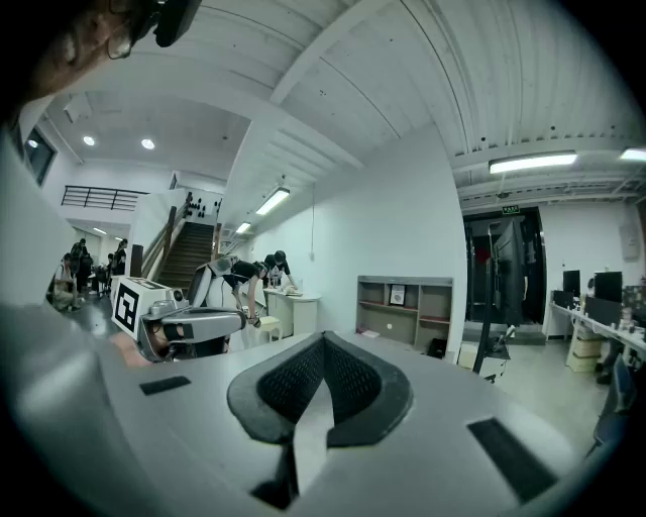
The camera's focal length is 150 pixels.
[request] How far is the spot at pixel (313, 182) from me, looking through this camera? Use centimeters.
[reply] 251.2 centimeters
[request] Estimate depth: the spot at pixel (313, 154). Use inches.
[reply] 72.5 inches
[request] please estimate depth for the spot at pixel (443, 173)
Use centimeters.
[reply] 105.1 centimeters
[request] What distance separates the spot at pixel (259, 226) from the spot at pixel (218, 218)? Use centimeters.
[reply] 133.8 centimeters
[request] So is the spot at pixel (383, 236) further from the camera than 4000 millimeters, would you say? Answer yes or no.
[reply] no
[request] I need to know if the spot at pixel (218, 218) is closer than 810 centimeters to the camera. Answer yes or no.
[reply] yes
